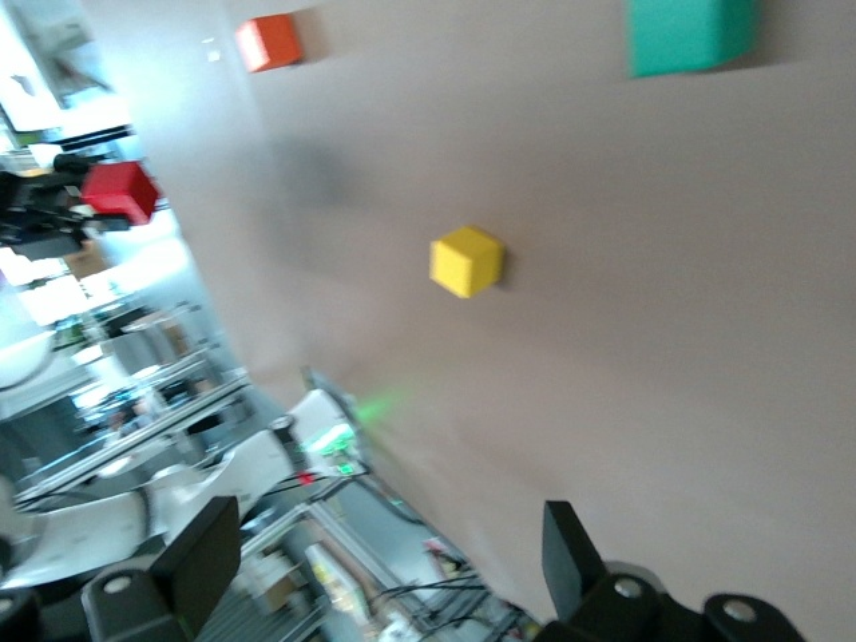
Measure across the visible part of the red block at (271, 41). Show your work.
Actual span ≈ 7.3 cm
Endpoints: (240, 49), (296, 35)
Apparent span = √((296 - 240)² + (49 - 35)²) = 58 px
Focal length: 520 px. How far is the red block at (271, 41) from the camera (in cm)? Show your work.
Depth = focal length · actual span / apparent span = 520 · 7.3 / 58 = 65.4 cm
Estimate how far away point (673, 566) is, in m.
0.555
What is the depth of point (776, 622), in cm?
9.3
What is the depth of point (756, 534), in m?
0.455
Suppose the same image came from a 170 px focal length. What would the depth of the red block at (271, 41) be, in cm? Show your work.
Depth = focal length · actual span / apparent span = 170 · 7.3 / 58 = 21.4 cm
